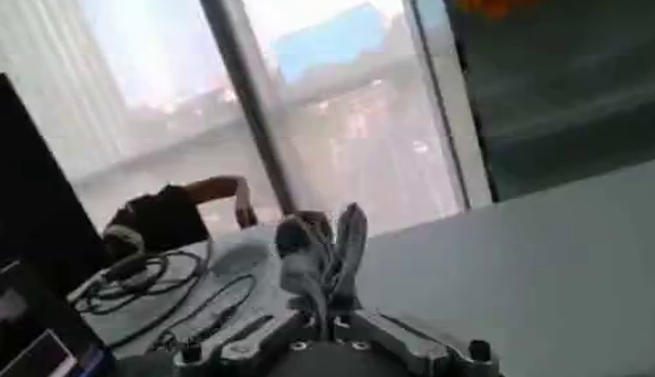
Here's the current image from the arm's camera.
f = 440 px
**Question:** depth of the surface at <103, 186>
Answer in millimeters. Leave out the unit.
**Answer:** 2013

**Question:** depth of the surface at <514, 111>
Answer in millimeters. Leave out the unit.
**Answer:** 1244

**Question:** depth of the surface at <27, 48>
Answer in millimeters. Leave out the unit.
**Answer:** 1845

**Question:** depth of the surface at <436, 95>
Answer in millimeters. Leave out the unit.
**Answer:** 1534

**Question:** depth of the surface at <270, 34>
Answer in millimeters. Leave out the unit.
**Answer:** 1692

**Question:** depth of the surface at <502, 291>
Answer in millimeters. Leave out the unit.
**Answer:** 439

